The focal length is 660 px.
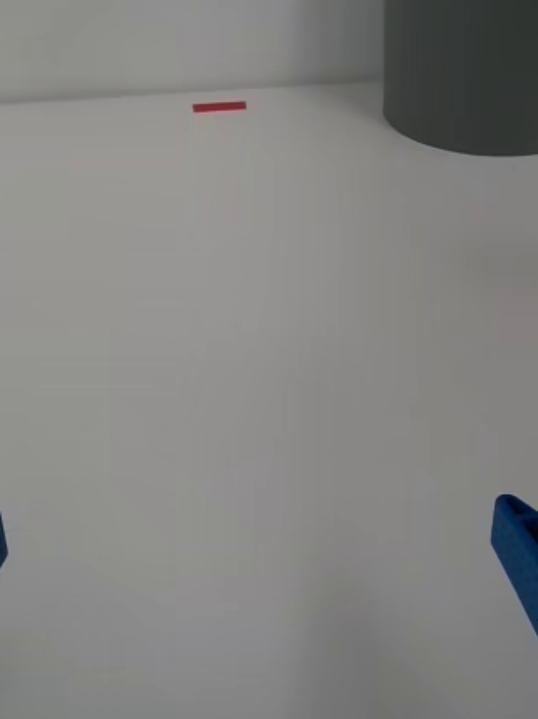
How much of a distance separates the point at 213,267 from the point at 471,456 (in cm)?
17.9

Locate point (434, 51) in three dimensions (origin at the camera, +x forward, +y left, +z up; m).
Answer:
(0.443, -0.114, 0.211)

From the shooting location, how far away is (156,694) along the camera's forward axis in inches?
7.30

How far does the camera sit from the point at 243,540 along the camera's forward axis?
0.743 ft

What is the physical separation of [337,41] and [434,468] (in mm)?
456

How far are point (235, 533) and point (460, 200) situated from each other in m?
0.288

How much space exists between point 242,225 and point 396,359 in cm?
15.0

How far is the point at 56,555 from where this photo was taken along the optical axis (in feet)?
0.730

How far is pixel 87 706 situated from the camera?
0.183m

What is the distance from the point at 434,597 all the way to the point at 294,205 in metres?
0.277

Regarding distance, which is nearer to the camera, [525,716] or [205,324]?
[525,716]

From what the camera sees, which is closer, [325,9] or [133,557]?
[133,557]

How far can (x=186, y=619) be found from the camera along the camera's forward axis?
20.4 centimetres

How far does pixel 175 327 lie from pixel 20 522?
124mm

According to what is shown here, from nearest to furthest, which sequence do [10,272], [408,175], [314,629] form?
[314,629] → [10,272] → [408,175]

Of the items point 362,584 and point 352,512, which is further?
point 352,512

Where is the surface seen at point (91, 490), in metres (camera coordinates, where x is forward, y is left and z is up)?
(0.245, 0.066, -0.048)

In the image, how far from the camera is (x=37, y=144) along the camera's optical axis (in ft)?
1.667

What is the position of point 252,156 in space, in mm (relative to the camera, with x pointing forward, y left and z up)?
(479, 12, 150)

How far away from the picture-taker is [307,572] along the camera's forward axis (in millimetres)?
216

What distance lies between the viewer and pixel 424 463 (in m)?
0.254

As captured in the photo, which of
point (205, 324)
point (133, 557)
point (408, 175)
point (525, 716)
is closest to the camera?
point (525, 716)

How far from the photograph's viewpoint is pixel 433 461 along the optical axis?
25.4 centimetres
